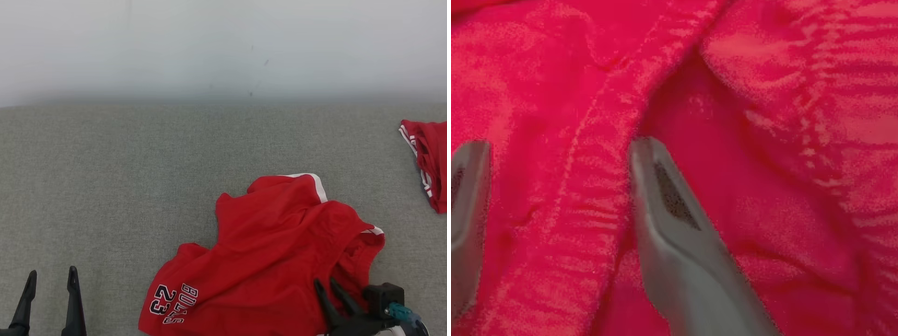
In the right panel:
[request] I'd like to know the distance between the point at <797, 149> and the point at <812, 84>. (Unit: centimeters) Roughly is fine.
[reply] about 1 centimeter
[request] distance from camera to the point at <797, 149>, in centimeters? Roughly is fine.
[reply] about 10 centimeters
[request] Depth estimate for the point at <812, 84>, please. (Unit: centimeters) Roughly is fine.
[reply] about 10 centimeters
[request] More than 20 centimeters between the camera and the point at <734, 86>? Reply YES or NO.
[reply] NO
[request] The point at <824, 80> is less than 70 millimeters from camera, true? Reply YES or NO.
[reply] NO
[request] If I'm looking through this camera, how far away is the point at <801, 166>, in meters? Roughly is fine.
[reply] about 0.10 meters
